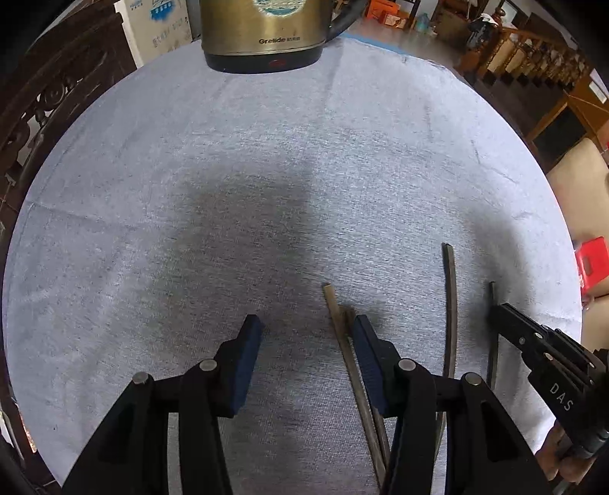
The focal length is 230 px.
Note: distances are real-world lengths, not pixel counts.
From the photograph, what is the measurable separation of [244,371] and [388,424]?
11.1cm

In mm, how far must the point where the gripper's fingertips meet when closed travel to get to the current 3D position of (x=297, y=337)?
13

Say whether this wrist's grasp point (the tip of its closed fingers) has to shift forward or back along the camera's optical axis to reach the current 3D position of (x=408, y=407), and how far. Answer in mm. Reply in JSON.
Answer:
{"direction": "back", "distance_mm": 76}

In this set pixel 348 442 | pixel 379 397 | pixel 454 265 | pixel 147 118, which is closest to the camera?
pixel 379 397

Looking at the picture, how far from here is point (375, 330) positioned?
0.460 feet

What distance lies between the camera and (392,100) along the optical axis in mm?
211

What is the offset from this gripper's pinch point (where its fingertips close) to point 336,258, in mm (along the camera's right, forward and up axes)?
(22, 21, 36)

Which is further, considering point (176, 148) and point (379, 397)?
point (176, 148)

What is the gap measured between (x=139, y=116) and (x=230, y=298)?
241 millimetres

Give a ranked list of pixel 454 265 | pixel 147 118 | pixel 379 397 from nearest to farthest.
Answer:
1. pixel 379 397
2. pixel 454 265
3. pixel 147 118

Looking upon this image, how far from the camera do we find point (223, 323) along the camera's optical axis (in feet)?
0.439

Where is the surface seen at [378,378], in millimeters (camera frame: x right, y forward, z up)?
(27, 75, -43)

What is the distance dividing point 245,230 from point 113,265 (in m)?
0.111

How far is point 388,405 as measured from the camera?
6.2 cm

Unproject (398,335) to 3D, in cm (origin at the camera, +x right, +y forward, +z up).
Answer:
(6.3, 14.0, -4.9)

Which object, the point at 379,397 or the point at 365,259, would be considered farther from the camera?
the point at 365,259

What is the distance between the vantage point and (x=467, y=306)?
5.88 inches

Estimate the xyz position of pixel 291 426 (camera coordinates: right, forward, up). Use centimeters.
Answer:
(-0.8, 11.9, -10.3)

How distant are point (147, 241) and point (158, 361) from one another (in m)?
0.086

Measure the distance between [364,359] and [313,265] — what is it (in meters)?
0.071

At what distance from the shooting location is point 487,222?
0.176 metres

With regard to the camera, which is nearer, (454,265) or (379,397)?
(379,397)

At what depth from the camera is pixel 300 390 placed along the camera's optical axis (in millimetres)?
126

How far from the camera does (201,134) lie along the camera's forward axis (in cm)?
17.3

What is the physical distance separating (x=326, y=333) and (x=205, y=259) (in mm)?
90

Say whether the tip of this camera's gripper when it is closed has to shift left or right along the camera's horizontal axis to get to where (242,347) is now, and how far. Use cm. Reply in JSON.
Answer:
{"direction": "left", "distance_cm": 2.6}

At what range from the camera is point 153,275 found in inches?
5.39
